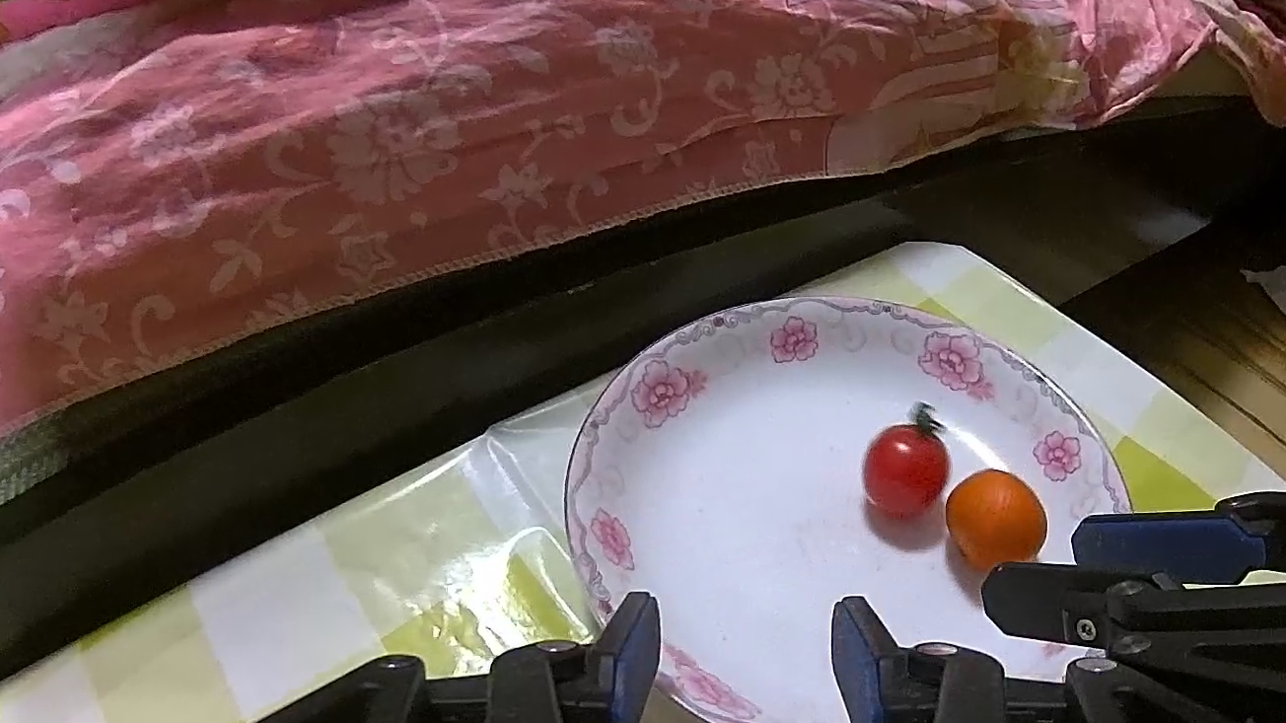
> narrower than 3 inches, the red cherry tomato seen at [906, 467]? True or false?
True.
